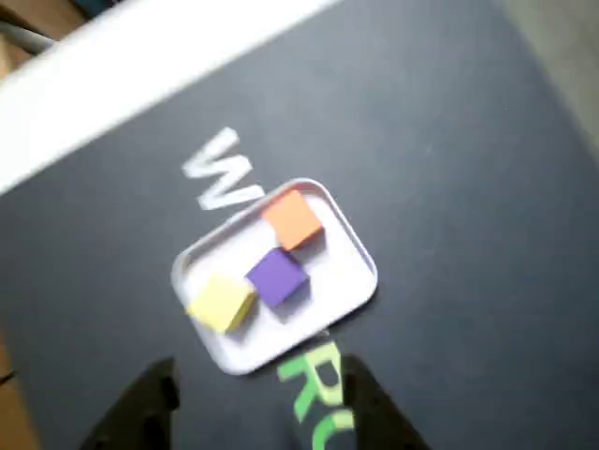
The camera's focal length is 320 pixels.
Q: For a two-finger grasp, how wide is the orange block at [294, 222]? Tell me briefly.
A: About 2.3 cm.
Q: the purple block at [277, 276], width
Tell me briefly.
A: Best guess: 2.7 cm.
Q: Depth of the tray at [338, 262] from the viewer? Answer in a sentence.
A: It's about 20.1 cm away.
